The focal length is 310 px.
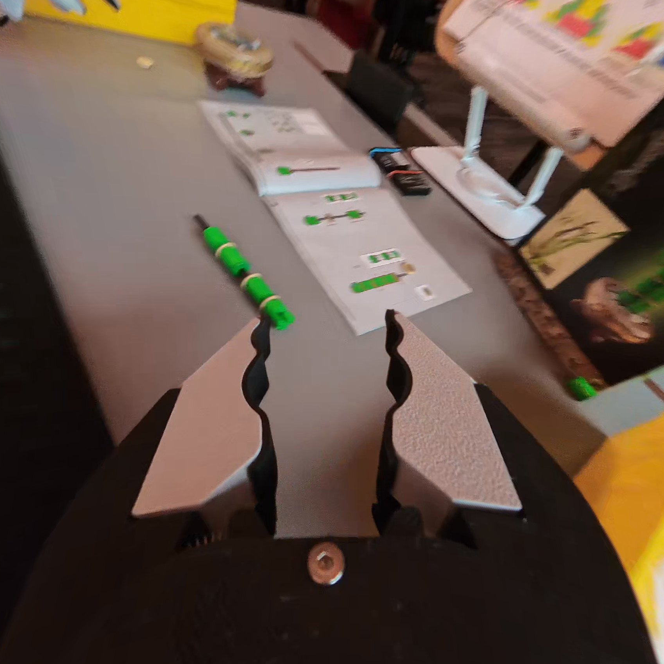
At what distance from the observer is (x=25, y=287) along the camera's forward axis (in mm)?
195

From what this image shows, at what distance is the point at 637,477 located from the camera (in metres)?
0.195

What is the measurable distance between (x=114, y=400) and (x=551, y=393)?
0.379 metres

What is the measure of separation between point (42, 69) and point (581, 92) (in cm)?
59.2

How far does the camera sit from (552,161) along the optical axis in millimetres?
425

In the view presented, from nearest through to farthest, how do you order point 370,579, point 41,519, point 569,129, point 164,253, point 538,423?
point 370,579 < point 41,519 < point 164,253 < point 538,423 < point 569,129

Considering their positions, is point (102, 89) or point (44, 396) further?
point (102, 89)

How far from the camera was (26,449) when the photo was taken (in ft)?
0.491

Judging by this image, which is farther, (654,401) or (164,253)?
(654,401)

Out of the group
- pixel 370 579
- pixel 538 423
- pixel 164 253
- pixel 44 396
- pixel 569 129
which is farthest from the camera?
pixel 569 129

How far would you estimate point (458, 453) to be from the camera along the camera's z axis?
0.071 m

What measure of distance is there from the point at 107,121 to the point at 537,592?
47.7 cm

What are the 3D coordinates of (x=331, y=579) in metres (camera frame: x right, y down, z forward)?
(0.000, 0.040, 0.049)

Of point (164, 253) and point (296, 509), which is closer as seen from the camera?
point (296, 509)

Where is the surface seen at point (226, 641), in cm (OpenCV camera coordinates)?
(-1.4, 4.2, 4.0)

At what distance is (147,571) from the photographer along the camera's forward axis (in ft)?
0.167

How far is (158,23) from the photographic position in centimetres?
46.9

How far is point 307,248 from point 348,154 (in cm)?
19.6

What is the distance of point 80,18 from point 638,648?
0.712 meters

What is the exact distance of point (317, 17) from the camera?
9.492ft

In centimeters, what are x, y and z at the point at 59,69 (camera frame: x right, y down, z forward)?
(-30.8, -29.4, 36.6)

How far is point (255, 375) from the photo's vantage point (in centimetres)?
10.0

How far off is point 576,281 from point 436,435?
1.154ft
